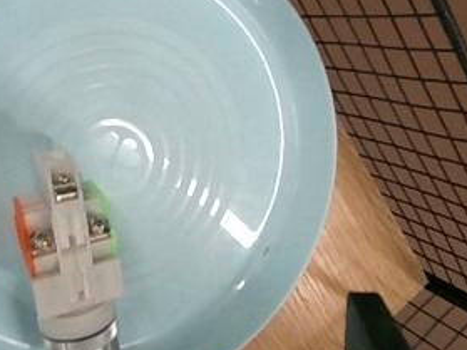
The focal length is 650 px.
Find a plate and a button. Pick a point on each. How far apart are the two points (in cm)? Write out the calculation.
Plate: at (158, 59), depth ≈ 25.3 cm
Button: at (71, 252), depth ≈ 21.3 cm
Offset across the image ≈ 7.0 cm
Depth offset = 25.3 − 21.3 = 4.0 cm
Total distance = √(offset across the image² + depth offset²) = √(7.0² + 4.0²) = 8.1 cm
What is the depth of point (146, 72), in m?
0.252
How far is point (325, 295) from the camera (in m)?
0.307
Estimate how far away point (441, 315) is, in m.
0.341
